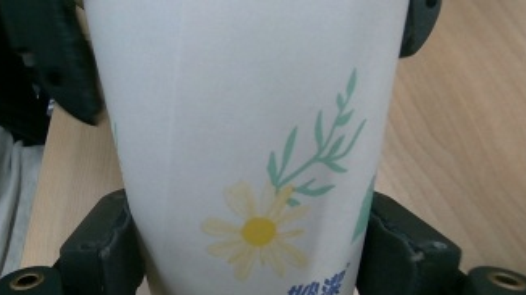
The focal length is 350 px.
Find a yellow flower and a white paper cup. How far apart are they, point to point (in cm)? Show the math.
Yellow flower: at (254, 240), depth ~ 6.8 cm
White paper cup: at (249, 83), depth ~ 5.4 cm
Difference in the image plane ~ 2.6 cm
Depth difference = 6.8 - 5.4 = 1.4 cm
Total distance = sqrt(difference in the image plane**2 + depth difference**2) = sqrt(2.6**2 + 1.4**2) = 3.0 cm
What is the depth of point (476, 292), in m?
0.060
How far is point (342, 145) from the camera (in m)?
0.061
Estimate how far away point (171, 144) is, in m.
0.062
